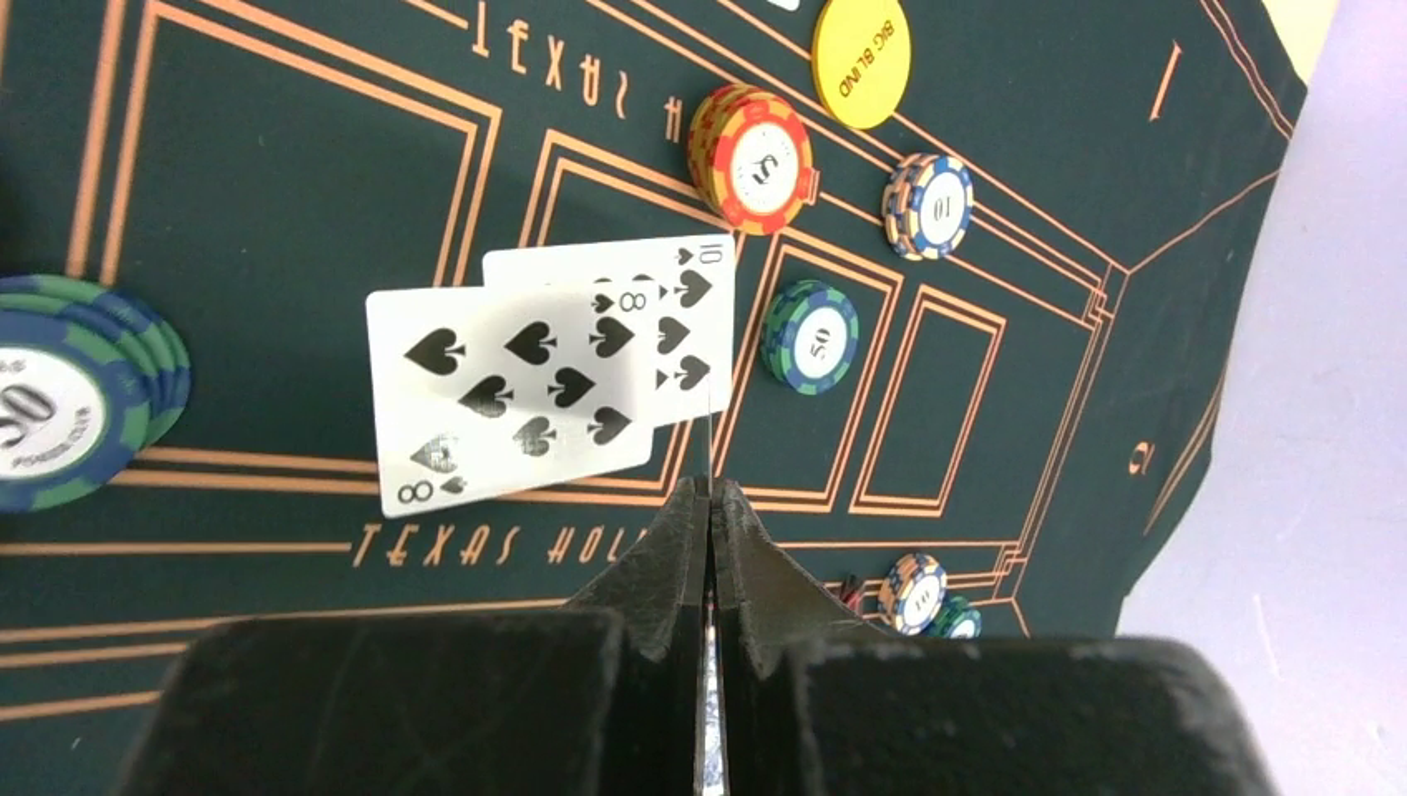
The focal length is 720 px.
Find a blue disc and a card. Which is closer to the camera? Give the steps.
Blue disc: at (75, 398), depth: about 14.0 cm
Card: at (515, 365), depth: about 20.9 cm
Compare the depths: 14.0 < 20.9
Closer: blue disc
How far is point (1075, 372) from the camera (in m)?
0.433
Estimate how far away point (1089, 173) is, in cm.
37.8
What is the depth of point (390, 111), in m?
0.171
